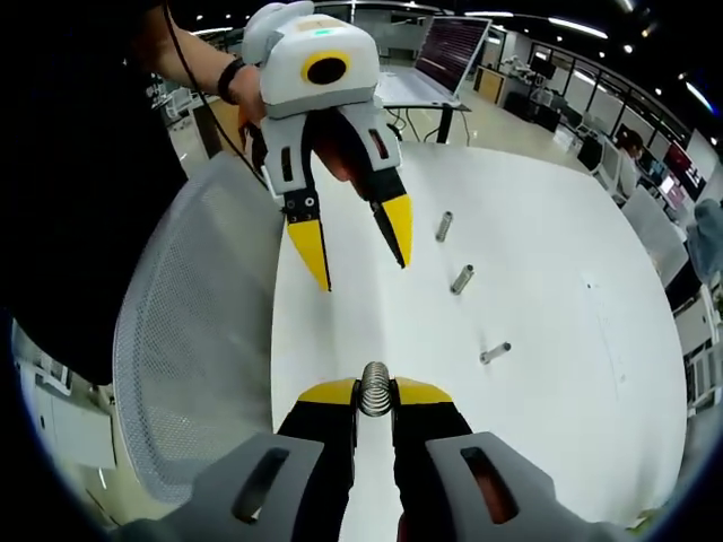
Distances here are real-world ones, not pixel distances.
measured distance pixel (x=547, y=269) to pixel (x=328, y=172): 49 cm.
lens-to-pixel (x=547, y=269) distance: 36 cm.
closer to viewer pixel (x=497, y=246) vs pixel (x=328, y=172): Pixel (x=497, y=246).
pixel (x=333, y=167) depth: 18 cm.
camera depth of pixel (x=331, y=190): 44 cm.
